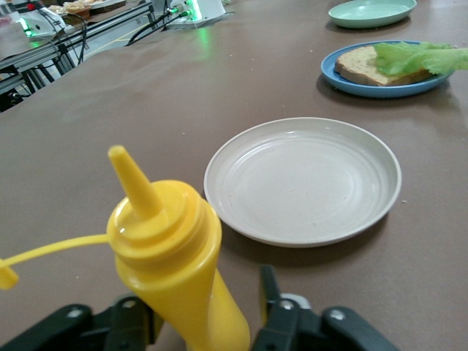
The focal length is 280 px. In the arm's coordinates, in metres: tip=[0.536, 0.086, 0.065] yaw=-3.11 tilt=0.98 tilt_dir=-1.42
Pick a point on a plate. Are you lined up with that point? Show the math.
Plate: at (380, 89)
Going straight down, the gripper lands at: (239, 328)
Offset right in the picture ≈ 0.211 m
Offset up in the picture ≈ 0.290 m
Picture right, in the arm's axes = (cos(yaw), sin(yaw)) = (cos(-3.11), sin(-3.11)) = (-1.000, -0.032)
Picture up, in the arm's axes = (-sin(yaw), cos(yaw)) = (0.032, -1.000)
Move = offset right * picture right + offset up * picture up = 0.211 * (-1.000, -0.032) + 0.290 * (0.032, -1.000) = (-0.202, -0.297) m
Goal = tip + move = (0.536, 0.086) + (-0.202, -0.297) = (0.334, -0.211) m
Length of the move = sqrt((-0.202)^2 + (-0.297)^2) = 0.359 m
Lined up (within 0.02 m)? 0.359 >= 0.02, so no
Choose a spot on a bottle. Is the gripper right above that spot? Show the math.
Bottle: at (172, 248)
Going straight down, the gripper lands at: (239, 328)
Offset right in the picture ≈ 0.003 m
Offset up in the picture ≈ -0.031 m (measured parallel to the ground, though from here the point appears above the landing spot)
Picture right, in the arm's axes = (cos(yaw), sin(yaw)) = (cos(-3.11), sin(-3.11)) = (-1.000, -0.032)
Picture up, in the arm's axes = (-sin(yaw), cos(yaw)) = (0.032, -1.000)
Move = offset right * picture right + offset up * picture up = 0.003 * (-1.000, -0.032) + (-0.031) * (0.032, -1.000) = (-0.004, 0.031) m
Goal = tip + move = (0.536, 0.086) + (-0.004, 0.031) = (0.532, 0.117) m
Length of the move = sqrt((-0.004)^2 + 0.031^2) = 0.031 m
Lined up (within 0.02 m)? 0.031 >= 0.02, so no
